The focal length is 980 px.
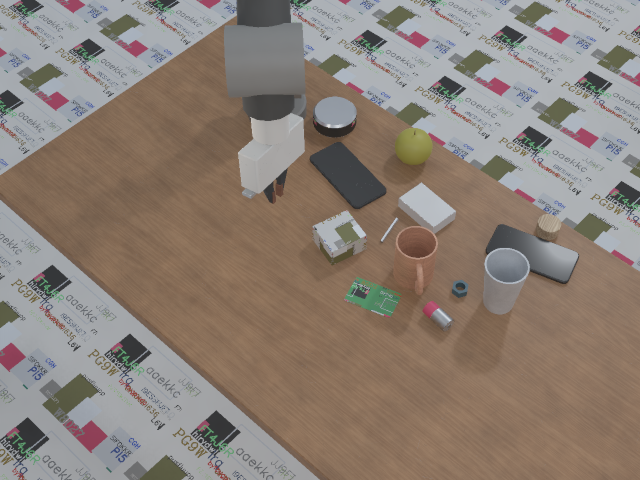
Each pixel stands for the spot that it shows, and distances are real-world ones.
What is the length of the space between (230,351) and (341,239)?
0.275m

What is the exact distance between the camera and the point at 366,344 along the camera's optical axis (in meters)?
1.622

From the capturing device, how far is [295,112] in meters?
1.899

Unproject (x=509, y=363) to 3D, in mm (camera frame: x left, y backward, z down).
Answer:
(-308, -1597, 201)

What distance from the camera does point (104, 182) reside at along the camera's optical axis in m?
1.842

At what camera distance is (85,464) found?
7.915 feet

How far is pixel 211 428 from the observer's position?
2.468 m

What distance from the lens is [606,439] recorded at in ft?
4.967

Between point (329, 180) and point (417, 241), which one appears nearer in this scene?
point (417, 241)

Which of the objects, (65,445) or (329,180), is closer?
(329,180)

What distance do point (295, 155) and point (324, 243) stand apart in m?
0.358

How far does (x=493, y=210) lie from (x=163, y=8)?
2022 millimetres

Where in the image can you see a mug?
[411,267]

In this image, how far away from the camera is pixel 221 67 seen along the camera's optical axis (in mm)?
2029

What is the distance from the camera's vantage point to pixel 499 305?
64.10 inches

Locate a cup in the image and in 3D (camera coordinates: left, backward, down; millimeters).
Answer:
(504, 271), at (-309, -1645, 53)

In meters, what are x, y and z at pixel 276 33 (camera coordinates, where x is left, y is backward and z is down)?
(0.053, -1.204, -0.253)

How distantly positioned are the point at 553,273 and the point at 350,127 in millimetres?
484

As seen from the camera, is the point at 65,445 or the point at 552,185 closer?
the point at 65,445
